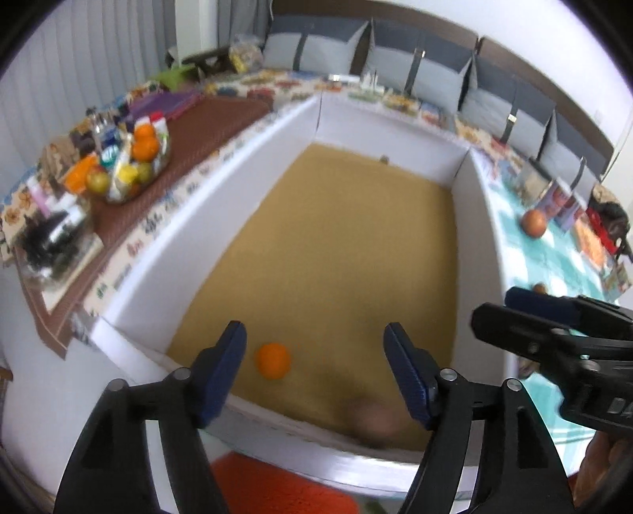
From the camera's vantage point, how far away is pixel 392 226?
0.333 meters

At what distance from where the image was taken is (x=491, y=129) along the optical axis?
90.8 cm

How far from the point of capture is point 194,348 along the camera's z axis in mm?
215

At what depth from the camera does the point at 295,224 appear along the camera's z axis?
0.316 metres

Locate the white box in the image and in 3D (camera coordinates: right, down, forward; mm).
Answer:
[475, 253], at (204, -10, 259)

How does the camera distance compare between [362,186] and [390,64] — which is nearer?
[362,186]

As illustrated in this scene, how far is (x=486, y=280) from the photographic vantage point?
21.4 centimetres

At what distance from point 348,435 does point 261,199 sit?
306 mm

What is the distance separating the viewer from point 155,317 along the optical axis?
0.180 meters

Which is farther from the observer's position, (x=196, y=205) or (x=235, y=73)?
(x=235, y=73)

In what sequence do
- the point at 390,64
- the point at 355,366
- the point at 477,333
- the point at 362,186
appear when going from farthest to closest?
the point at 390,64 > the point at 362,186 > the point at 355,366 > the point at 477,333

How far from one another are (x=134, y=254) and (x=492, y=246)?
0.458 m

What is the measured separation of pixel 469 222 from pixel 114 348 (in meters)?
0.417

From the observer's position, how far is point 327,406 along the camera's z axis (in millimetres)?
199

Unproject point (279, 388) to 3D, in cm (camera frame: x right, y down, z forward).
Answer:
(-3.2, 11.8, 20.5)

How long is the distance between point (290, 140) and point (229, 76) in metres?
1.139

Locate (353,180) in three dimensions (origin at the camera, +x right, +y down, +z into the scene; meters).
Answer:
(0.066, -0.134, 0.383)

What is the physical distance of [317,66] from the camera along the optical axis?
1.005 meters
